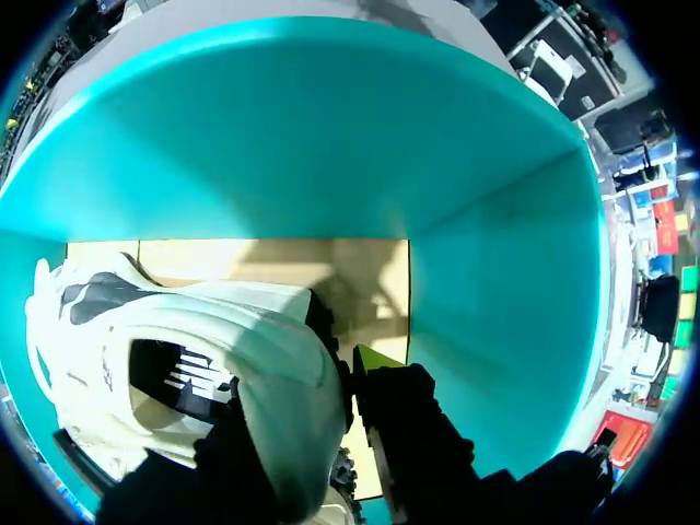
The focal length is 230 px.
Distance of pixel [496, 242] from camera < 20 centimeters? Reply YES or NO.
YES.
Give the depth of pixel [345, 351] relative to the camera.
About 15.3 centimeters.
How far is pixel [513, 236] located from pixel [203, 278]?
About 17.6 centimeters.
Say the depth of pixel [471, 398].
About 8.2 centimeters.
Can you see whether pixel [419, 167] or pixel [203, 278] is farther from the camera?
Pixel [203, 278].
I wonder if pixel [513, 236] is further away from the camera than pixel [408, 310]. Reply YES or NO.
NO.
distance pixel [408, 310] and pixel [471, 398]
About 8.4 centimeters.
